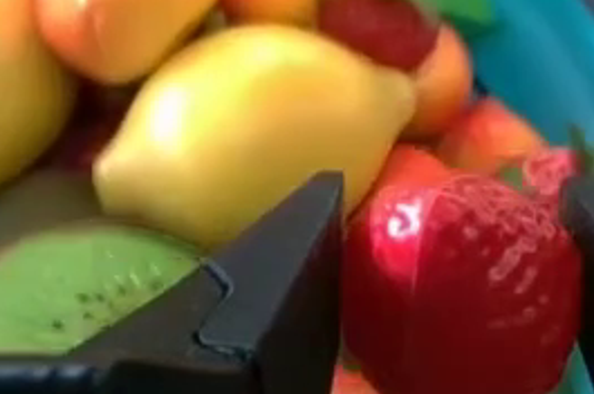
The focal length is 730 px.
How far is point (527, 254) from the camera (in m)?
0.09
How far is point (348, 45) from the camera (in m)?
0.15
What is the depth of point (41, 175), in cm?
12.9
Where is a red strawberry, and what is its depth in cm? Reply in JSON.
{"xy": [460, 254], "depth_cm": 8.5}
